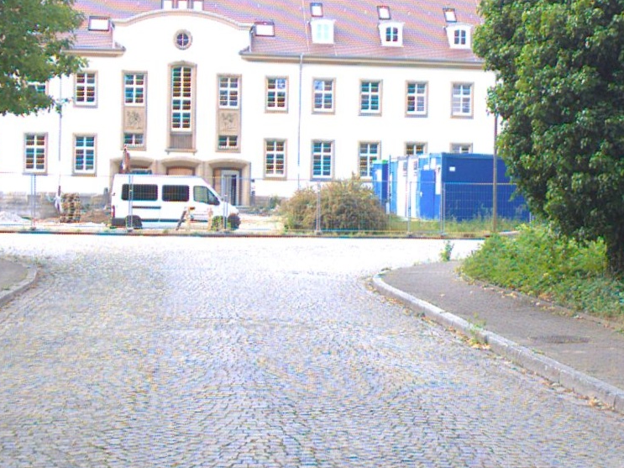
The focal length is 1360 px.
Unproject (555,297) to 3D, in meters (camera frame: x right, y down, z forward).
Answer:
(3.55, 0.88, 19.71)

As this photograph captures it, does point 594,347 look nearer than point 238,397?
No

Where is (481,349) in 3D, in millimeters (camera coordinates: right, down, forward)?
(1932, 1259, 15384)

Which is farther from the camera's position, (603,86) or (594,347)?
(603,86)

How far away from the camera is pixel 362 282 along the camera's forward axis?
26355 millimetres

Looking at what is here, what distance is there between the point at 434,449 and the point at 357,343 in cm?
634

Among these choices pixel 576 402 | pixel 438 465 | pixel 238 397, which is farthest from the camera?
pixel 576 402

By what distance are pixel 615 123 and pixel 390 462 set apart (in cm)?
1079

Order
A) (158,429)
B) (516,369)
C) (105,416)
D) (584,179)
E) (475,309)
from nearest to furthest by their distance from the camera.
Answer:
(158,429) < (105,416) < (516,369) < (584,179) < (475,309)

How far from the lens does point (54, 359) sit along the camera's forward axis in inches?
536

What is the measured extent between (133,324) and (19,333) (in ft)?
4.72

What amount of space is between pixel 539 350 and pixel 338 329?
9.91 ft

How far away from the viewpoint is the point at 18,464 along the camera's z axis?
26.6ft

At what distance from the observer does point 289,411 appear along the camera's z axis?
9901 millimetres

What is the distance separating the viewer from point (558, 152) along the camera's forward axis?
1869 centimetres

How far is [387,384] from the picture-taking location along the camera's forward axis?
1151cm

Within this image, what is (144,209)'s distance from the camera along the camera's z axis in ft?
184

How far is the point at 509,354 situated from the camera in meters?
14.6

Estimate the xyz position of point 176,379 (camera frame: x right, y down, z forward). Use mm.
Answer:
(-1162, 1187, 11743)

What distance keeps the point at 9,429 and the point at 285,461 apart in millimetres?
2354

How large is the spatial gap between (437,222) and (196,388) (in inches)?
1728

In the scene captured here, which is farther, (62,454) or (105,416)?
(105,416)

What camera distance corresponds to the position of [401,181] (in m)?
63.4
